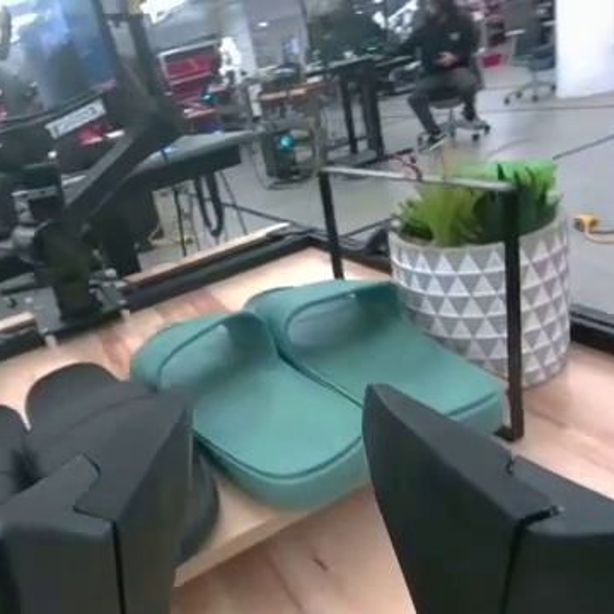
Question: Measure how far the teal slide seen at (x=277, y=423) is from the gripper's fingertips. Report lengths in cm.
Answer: 23.9 centimetres

